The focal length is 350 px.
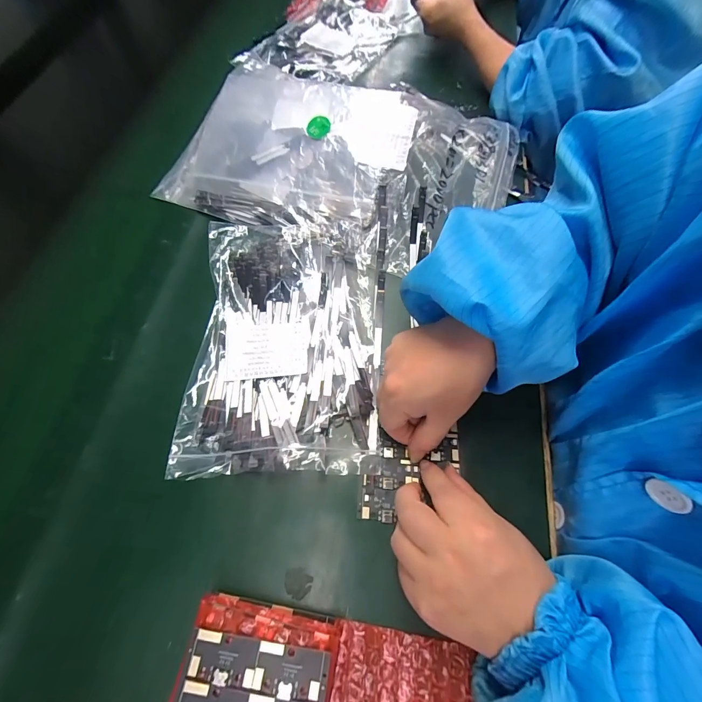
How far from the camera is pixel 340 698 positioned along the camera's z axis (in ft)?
0.69

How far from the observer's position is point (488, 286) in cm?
20.2

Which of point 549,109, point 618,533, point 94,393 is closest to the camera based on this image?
point 618,533

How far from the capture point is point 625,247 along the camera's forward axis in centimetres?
20.9

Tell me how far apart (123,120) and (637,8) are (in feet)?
4.90

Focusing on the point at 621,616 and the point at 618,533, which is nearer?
the point at 621,616

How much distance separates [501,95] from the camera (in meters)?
0.41

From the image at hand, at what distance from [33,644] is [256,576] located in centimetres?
13.7

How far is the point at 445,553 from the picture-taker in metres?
0.20

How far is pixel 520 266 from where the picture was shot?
0.684ft

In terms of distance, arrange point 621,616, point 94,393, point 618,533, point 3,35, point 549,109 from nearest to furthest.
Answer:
1. point 621,616
2. point 618,533
3. point 94,393
4. point 549,109
5. point 3,35

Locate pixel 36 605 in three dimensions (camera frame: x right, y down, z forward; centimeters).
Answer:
(-20.6, 16.6, 23.0)

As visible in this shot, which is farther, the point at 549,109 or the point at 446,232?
the point at 549,109

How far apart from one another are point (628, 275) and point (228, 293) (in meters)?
0.30

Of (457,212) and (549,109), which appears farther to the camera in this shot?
(549,109)

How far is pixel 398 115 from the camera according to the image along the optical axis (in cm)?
35.1

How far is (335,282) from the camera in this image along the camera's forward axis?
1.097 feet

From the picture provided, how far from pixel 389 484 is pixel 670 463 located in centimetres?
16.4

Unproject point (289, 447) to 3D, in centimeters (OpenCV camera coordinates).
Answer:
(-4.4, 6.9, 25.0)

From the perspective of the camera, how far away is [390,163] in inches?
13.61

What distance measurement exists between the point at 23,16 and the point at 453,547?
1.55 m

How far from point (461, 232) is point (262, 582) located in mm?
268

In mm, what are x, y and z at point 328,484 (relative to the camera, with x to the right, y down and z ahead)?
(-17, 100, 264)
